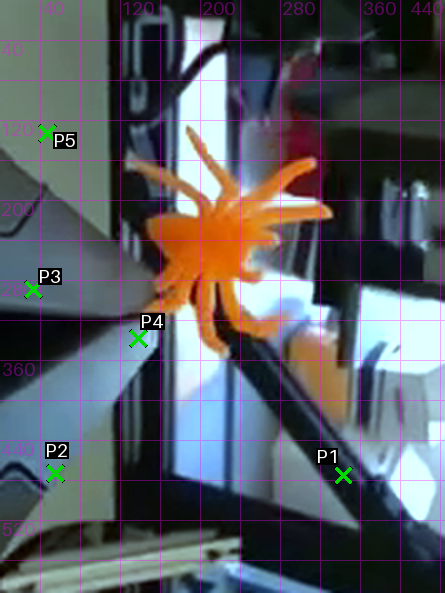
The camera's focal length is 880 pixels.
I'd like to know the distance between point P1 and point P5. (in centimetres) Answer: 27.1 cm.
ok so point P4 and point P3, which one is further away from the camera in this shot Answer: Point P4.
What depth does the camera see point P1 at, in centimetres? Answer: 54.7 cm.
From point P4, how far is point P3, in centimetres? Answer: 2.6 cm.
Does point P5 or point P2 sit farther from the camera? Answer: Point P5.
